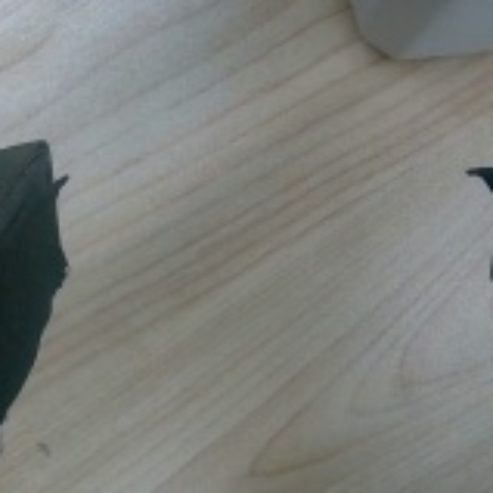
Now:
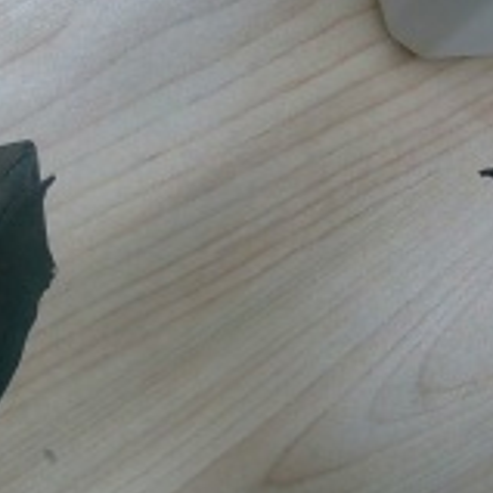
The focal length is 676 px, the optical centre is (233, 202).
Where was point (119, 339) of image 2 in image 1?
[107, 337]
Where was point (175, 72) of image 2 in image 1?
[155, 79]
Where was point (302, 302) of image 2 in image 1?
[283, 298]
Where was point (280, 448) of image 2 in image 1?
[264, 439]
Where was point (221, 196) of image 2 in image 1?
[202, 198]
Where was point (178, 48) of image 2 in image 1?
[157, 54]
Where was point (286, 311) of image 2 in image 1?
[268, 308]
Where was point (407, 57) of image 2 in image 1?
[381, 57]
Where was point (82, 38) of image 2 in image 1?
[65, 49]
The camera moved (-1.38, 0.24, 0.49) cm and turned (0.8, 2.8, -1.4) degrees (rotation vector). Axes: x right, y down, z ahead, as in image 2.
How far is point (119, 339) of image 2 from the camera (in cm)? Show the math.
In image 1: (107, 337)
Lens distortion: small
With the camera's turn undone = (107, 337) rotated by (-0.8, -2.8, 1.4) degrees = (69, 345)
Disparity in x = 69 - 119 = -50 px
Pixels from centre = 69 - 233 = -164 px
Depth = (focal length * move right - pixels from centre * move ahead) / disparity = (676 * (-1.38) - (-164) * 0.49) / (-50) = (-932.88 - (-80.36)) / (-50) = -852.52 / (-50) = 17.1 cm
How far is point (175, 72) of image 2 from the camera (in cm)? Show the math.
In image 1: (155, 79)
Lens distortion: small
With the camera's turn undone = (155, 79) rotated by (-0.8, -2.8, 1.4) degrees = (124, 86)
Disparity in x = 124 - 175 = -51 px
Pixels from centre = 124 - 233 = -109 px
Depth = (focal length * move right - pixels from centre * move ahead) / disparity = (676 * (-1.38) - (-109) * 0.49) / (-51) = (-932.88 - (-53.41)) / (-51) = -879.47 / (-51) = 17.2 cm
